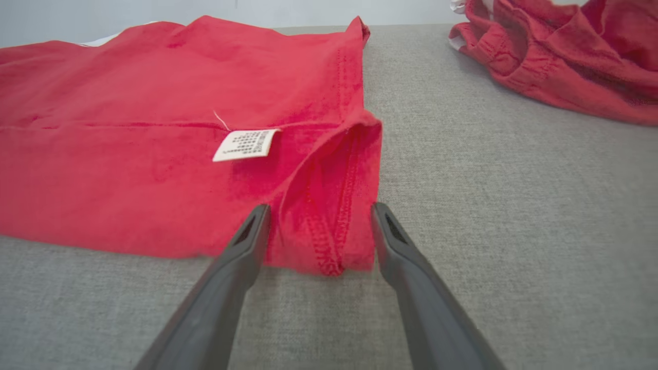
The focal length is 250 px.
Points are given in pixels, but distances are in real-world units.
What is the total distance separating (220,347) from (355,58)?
0.581 feet

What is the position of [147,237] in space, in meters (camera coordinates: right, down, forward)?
(-0.084, 0.025, 0.117)

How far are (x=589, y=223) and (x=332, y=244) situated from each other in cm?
13.1

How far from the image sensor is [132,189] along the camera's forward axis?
0.131 metres

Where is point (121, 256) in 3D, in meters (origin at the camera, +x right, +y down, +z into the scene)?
(-0.097, 0.034, 0.116)

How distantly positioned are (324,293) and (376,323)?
0.023 metres

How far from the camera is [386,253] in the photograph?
0.273 feet

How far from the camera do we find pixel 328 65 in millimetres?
175

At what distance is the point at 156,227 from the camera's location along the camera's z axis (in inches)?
4.65

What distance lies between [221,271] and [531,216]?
0.143 m

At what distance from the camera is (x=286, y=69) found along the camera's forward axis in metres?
0.198

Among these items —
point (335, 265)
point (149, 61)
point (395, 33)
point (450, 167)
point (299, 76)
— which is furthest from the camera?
point (395, 33)

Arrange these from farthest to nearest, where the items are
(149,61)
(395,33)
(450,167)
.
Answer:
(395,33) → (149,61) → (450,167)

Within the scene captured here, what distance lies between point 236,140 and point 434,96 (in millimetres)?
145

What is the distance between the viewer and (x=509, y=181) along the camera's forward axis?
0.138 metres

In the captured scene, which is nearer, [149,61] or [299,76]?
[299,76]

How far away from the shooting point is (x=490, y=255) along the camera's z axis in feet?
0.371

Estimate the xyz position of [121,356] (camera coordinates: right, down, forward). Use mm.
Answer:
(-81, 68, 95)

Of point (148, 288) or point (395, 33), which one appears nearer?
point (148, 288)

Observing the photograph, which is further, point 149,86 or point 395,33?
point 395,33

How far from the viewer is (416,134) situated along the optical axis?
0.524 feet

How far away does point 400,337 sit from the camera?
0.316 feet

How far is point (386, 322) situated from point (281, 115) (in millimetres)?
123
